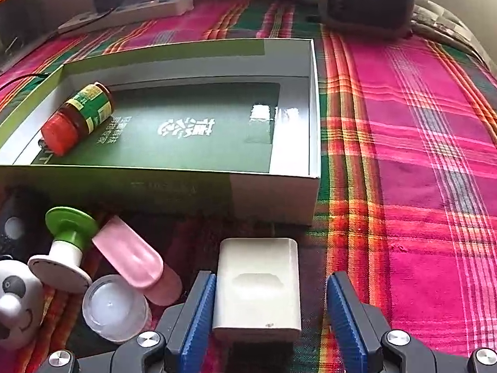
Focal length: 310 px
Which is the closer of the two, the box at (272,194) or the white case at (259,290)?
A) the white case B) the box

A

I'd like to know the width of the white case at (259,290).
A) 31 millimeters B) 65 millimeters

A

